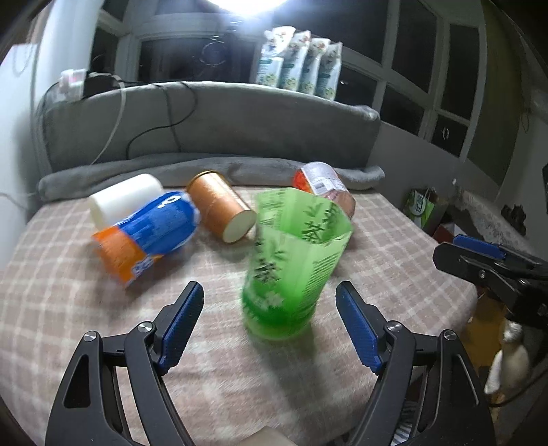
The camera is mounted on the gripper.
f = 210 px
Q: Does moving the green cup located at <291, 261> rightward, as the camera sees it, eat into the gap between it and the blue-and-orange packet located at <150, 233>?
A: no
Q: An arm moving in from the image's right side grabs the first object it reaches horizontally. Which is it, the blue-and-orange packet located at <150, 233> or the green cup located at <291, 261>?
A: the green cup
Q: If the only one of the green cup located at <291, 261> and the blue-and-orange packet located at <150, 233> left unmoved is the one nearest the lens, is the blue-and-orange packet located at <150, 233> left unmoved?
A: no
